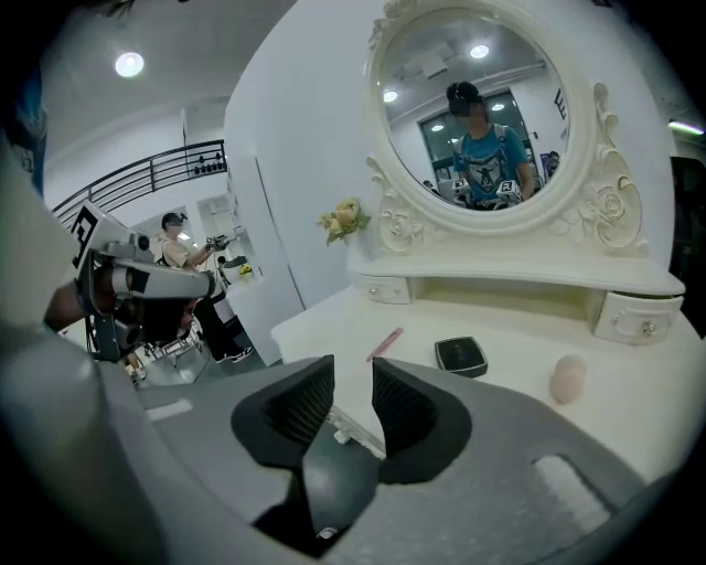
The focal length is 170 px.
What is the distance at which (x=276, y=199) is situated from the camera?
1.15m

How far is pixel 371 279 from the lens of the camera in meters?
0.45

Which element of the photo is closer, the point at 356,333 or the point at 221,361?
the point at 356,333

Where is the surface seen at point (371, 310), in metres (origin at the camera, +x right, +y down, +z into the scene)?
(0.050, 0.085, 0.432)

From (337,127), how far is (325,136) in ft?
0.25

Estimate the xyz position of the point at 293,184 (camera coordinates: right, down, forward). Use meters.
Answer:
(-0.340, -0.550, 0.878)

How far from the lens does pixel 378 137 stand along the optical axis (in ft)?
1.25

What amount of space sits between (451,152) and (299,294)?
1.53 metres

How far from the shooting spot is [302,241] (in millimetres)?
1067

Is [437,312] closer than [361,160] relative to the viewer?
Yes

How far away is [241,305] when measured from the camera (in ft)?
4.19

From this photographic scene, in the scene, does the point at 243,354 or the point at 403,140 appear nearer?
the point at 403,140

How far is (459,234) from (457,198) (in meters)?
0.09

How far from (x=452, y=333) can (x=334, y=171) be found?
0.68 metres

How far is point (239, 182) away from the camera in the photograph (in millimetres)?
1151

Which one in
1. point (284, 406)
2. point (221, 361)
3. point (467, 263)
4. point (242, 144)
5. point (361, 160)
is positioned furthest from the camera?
point (221, 361)

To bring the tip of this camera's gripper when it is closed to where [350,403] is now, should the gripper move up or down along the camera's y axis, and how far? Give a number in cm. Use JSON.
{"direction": "down", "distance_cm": 11.8}

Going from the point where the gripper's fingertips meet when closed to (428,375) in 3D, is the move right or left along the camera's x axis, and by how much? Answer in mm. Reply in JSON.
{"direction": "right", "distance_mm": 48}

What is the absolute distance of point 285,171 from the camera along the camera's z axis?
89.7cm

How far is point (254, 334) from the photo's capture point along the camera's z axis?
135.1 cm

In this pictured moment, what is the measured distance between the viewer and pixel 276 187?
107.3 centimetres

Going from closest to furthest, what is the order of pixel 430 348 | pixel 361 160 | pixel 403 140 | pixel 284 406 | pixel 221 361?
pixel 284 406 → pixel 430 348 → pixel 403 140 → pixel 361 160 → pixel 221 361

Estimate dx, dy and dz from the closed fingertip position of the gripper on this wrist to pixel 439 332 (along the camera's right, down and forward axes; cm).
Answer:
(16.8, 4.7, 17.3)

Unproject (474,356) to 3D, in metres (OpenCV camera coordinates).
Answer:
(0.167, 0.107, 0.185)

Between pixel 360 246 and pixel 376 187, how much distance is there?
0.21m

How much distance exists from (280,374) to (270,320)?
1.57 metres

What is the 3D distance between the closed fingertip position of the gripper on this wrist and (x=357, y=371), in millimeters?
175
